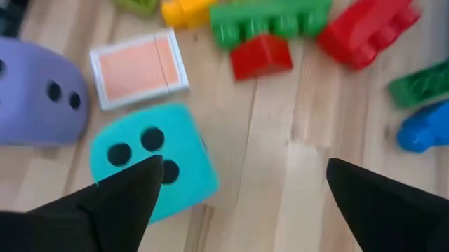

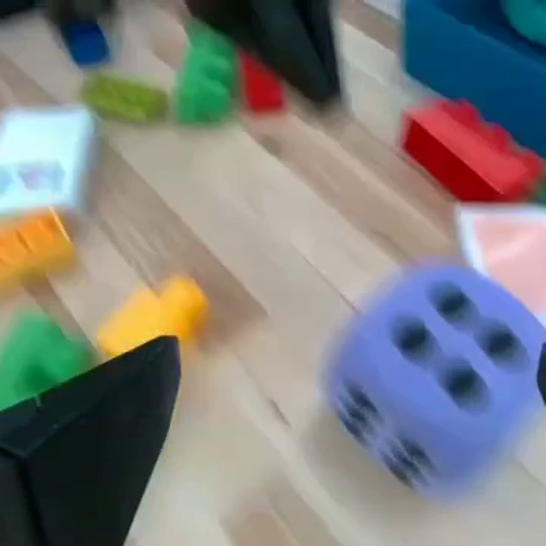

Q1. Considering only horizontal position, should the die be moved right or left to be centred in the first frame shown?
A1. right

